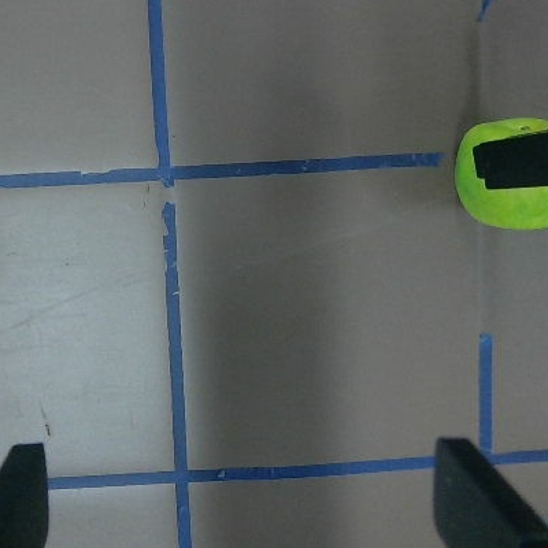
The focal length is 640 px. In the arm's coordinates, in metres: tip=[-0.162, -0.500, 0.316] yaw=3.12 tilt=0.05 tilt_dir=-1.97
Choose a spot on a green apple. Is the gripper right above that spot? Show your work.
Green apple: at (529, 208)
Where the gripper would land: (199, 273)
Error right in the image ≈ 0.210 m
Error up in the image ≈ 0.048 m
Image right, in the arm's axes = (cos(yaw), sin(yaw)) = (cos(3.12), sin(3.12)) = (-1.000, 0.022)
Image up, in the arm's axes = (-sin(yaw), cos(yaw)) = (-0.022, -1.000)
Move = error right × image right + error up × image up = 0.210 × (-1.000, 0.022) + 0.048 × (-0.022, -1.000) = (-0.211, -0.043) m
New position = tip + move = (-0.162, -0.500) + (-0.211, -0.043) = (-0.373, -0.543) m
Length of the move = √((-0.211)² + (-0.043)²) = 0.215 m
Lined up (within 0.02 m)? 0.215 ≥ 0.02, so no
